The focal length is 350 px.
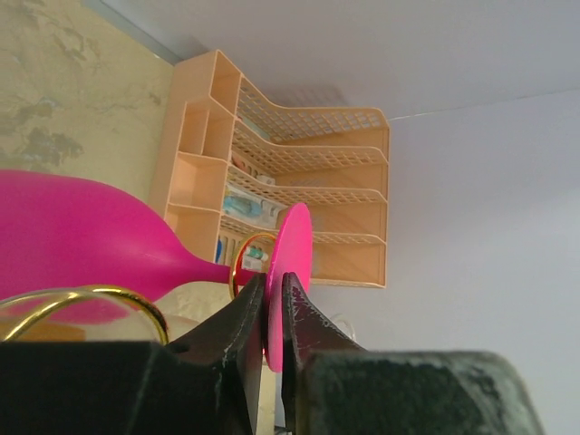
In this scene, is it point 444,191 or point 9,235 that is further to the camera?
point 444,191

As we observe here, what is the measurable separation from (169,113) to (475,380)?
58.0cm

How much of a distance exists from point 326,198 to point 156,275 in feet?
1.79

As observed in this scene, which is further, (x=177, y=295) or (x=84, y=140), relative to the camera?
(x=177, y=295)

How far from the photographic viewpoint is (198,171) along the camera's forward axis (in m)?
0.55

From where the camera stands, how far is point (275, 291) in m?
0.13

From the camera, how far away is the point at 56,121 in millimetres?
405

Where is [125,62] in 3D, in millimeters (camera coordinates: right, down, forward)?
(-237, -221, 490)

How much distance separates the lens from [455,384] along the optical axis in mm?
33

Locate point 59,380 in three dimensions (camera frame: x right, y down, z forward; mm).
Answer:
(-22, 15, 32)

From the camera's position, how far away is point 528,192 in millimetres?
680

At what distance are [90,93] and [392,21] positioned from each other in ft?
1.40

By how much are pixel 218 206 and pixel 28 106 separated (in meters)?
0.25

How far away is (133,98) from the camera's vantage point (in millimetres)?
500

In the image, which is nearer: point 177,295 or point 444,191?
point 177,295

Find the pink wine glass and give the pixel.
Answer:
(82,236)

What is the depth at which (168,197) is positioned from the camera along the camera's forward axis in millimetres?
500

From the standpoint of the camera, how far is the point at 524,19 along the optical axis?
491mm
